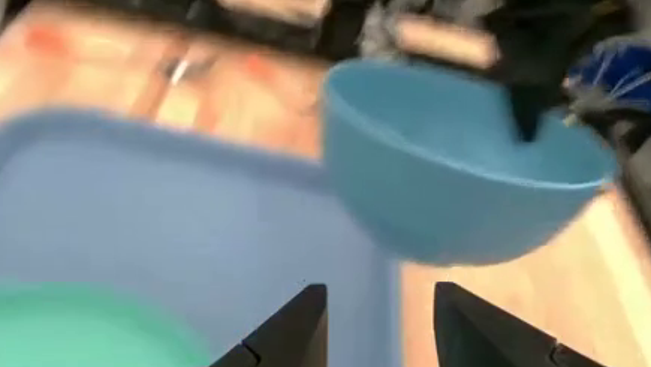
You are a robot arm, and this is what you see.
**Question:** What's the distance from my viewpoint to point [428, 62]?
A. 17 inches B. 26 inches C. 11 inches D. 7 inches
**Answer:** B

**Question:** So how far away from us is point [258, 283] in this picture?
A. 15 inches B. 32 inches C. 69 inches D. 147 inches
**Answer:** A

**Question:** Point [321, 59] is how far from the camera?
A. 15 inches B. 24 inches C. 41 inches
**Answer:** B

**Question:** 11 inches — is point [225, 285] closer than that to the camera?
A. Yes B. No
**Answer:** B

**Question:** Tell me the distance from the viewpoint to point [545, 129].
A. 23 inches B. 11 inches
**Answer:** B

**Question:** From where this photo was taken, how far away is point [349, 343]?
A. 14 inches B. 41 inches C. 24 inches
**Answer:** A

